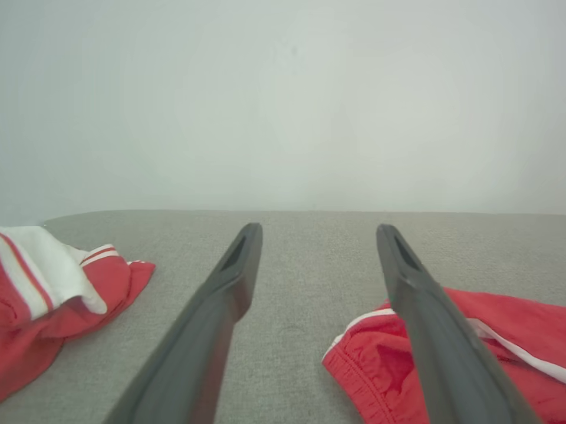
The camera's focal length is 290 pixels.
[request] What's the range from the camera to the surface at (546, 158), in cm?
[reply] The depth is 64.4 cm.
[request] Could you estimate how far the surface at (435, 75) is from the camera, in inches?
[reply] Somewhere near 21.4 in.
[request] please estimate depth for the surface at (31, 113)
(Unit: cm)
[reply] The surface at (31, 113) sits about 53.3 cm away.
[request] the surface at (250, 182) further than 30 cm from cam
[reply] yep
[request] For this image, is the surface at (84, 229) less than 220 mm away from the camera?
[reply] nope
